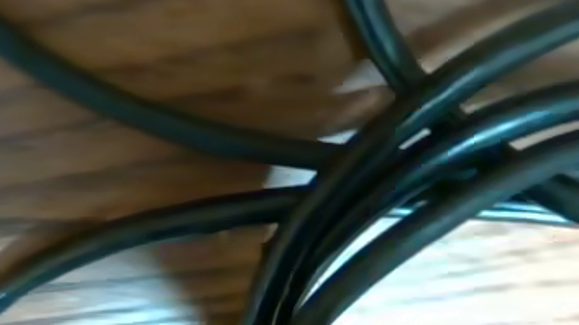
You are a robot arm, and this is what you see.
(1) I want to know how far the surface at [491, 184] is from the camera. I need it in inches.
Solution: 2.9in
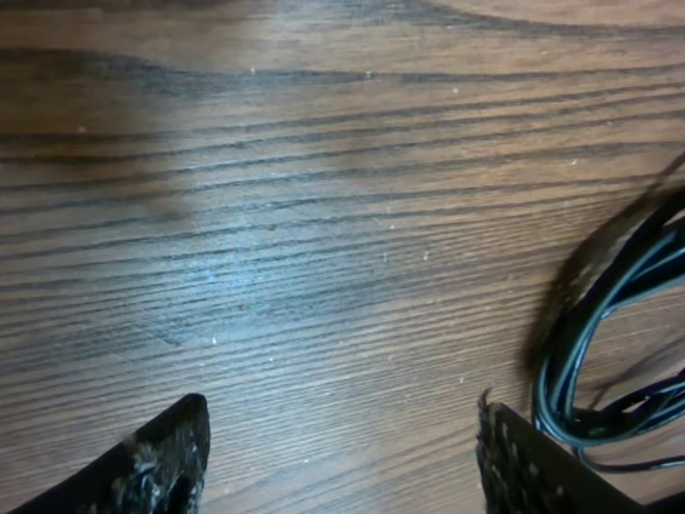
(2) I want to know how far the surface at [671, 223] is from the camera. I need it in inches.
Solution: 5.8in
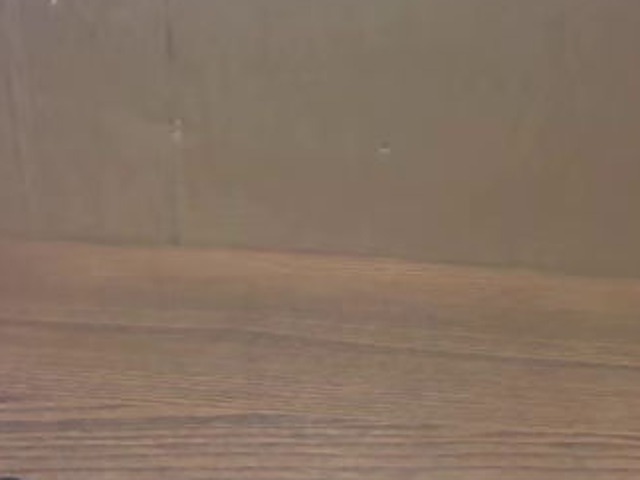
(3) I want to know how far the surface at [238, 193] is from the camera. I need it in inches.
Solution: 24.4in
